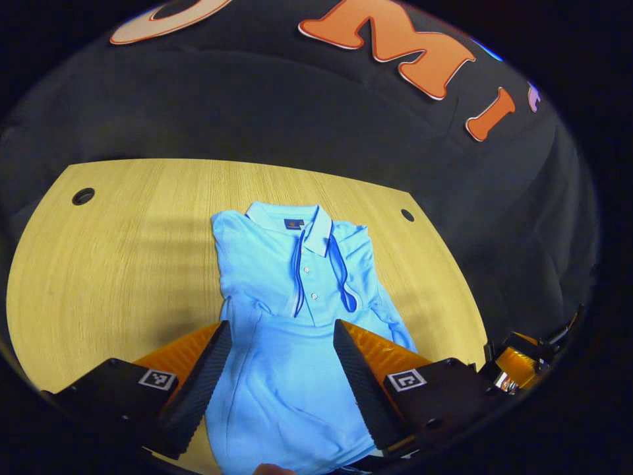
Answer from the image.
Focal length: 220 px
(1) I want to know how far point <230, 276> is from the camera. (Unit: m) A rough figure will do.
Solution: About 0.26 m
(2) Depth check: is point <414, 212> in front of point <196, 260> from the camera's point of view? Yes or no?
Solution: No
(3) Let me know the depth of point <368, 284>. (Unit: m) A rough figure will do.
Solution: About 0.35 m
